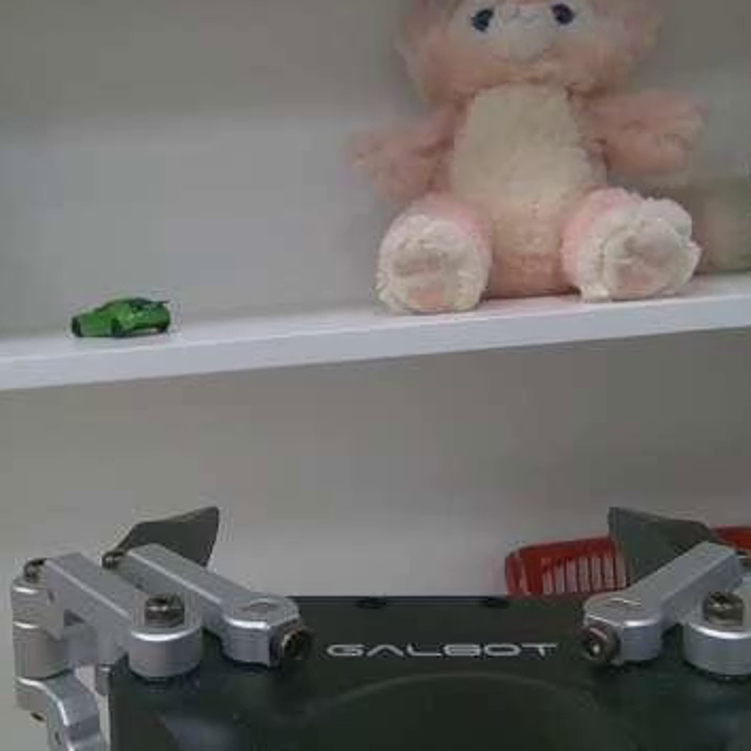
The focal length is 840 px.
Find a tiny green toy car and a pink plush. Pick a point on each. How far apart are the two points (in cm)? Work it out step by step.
Tiny green toy car: at (121, 319), depth ≈ 54.1 cm
Pink plush: at (522, 49), depth ≈ 58.1 cm
Gap across the image ≈ 32.7 cm
Depth gap = 58.1 − 54.1 = 4.0 cm
Distance = √(gap across the image² + depth gap²) = √(32.7² + 4.0²) = 32.9 cm
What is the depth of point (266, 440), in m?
0.734
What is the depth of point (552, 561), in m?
0.729
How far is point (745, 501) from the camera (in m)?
0.744
